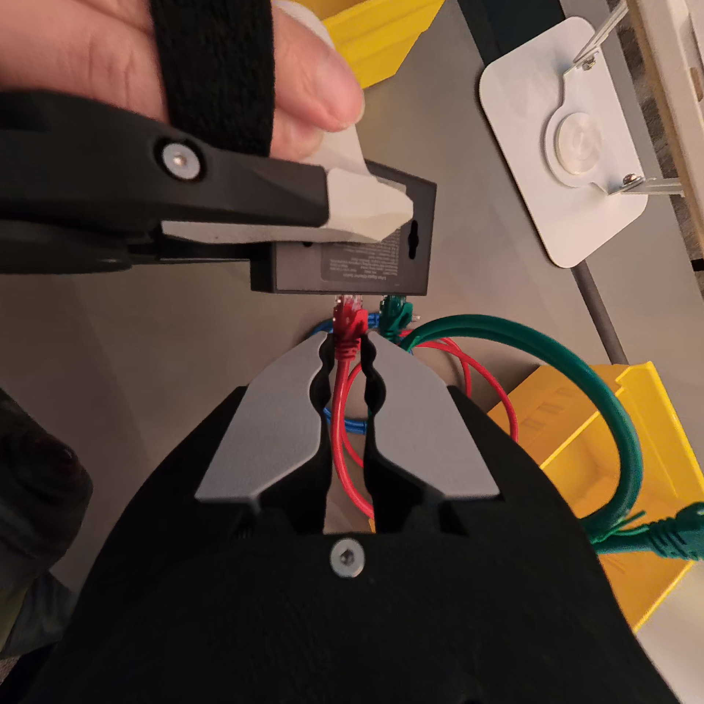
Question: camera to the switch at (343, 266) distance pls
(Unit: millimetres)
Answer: From the lens, the switch at (343, 266) is about 119 mm away.

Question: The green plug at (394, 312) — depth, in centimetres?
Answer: In camera coordinates, the green plug at (394, 312) has a depth of 14.9 cm.

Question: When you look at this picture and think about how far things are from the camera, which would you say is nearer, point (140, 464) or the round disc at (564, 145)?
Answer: Of point (140, 464) and the round disc at (564, 145), nearest the camera position is point (140, 464).

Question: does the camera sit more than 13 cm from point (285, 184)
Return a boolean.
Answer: false

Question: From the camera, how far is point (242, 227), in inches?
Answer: From the viewpoint of this photo, point (242, 227) is 3.0 in away.

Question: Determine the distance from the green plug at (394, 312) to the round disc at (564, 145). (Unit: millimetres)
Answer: From the green plug at (394, 312) to the round disc at (564, 145) it is 328 mm.

